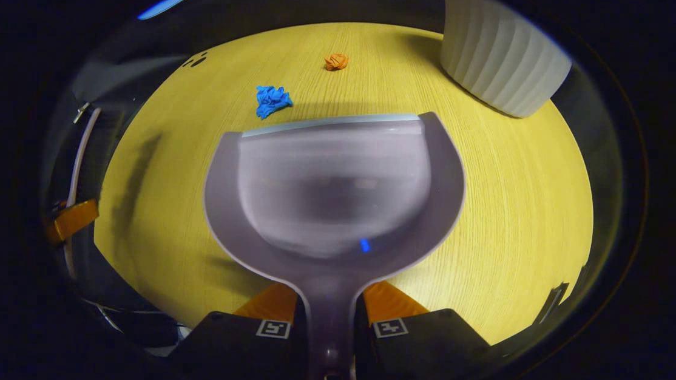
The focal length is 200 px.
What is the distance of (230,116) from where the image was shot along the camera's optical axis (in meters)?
0.201

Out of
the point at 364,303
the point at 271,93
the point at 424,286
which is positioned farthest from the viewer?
the point at 271,93

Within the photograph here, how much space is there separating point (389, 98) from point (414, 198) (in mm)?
129

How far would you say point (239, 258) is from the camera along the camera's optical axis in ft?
0.355

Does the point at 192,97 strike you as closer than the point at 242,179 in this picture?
No

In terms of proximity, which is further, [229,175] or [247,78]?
[247,78]

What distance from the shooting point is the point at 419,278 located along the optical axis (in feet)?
0.425

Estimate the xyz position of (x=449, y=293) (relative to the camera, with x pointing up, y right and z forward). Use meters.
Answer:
(-0.098, 0.095, 0.121)

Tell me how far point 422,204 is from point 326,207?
0.257 feet

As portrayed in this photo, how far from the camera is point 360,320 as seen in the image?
78 millimetres

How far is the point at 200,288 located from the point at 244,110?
238 millimetres

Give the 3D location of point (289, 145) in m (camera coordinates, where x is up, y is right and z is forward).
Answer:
(0.046, -0.044, 0.169)

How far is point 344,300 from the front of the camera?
0.099 meters

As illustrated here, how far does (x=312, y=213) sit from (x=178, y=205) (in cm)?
16.2

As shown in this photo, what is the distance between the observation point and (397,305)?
0.281 ft

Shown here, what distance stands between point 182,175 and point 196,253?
0.109m

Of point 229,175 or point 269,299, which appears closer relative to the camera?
point 269,299

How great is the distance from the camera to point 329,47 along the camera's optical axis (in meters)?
0.239

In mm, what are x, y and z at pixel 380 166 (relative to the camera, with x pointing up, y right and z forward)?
(22, 36, 160)

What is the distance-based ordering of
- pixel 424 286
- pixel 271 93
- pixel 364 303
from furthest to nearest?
1. pixel 271 93
2. pixel 424 286
3. pixel 364 303

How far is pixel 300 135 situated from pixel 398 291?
0.162 m

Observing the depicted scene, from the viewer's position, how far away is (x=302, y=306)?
9.1 centimetres

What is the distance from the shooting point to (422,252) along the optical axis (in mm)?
110
